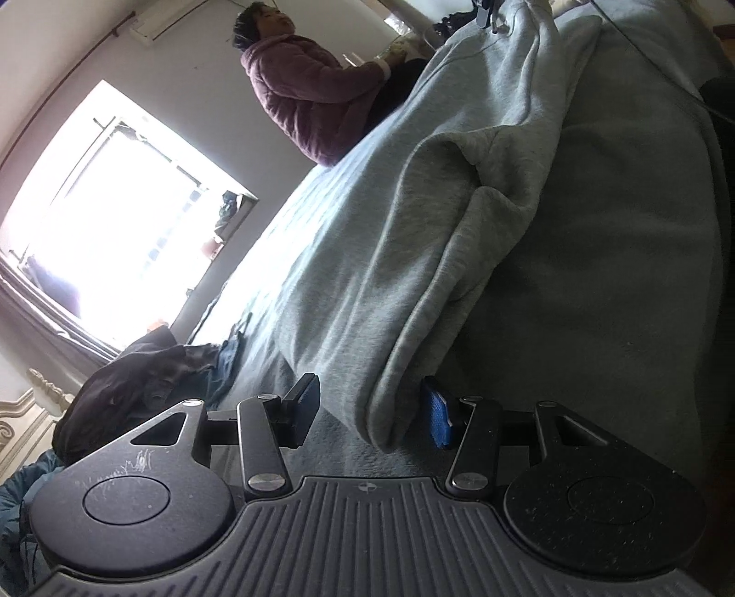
Question: How far is pixel x=78, y=320 from me, looking through this camera? Roughly is fine.
Answer: Looks like 176 centimetres.

Question: If you stretched a string from pixel x=360, y=101 straight to pixel x=117, y=456, how long would it be? Roughly is fine.
Answer: About 118 centimetres, straight-line.

Question: If I drew a straight line from pixel x=328, y=582 to pixel x=128, y=397, how long would it be? Roughly is fine.
Answer: Around 73 centimetres.

Question: Depth to pixel x=360, y=101, please. Roughly is fine.
Answer: Estimated at 100 centimetres.

Question: Could you work out the distance between pixel x=78, y=320 and pixel x=319, y=50? Roughly is fine.
Answer: Somewhere around 226 centimetres.

Question: Do you think pixel x=319, y=50 or pixel x=328, y=582 is closer to the camera?
Answer: I'd say pixel x=328, y=582.

Question: In terms of distance to the camera, which is greater: pixel x=320, y=121 or pixel x=128, y=397?
Answer: Pixel x=320, y=121 is deeper.

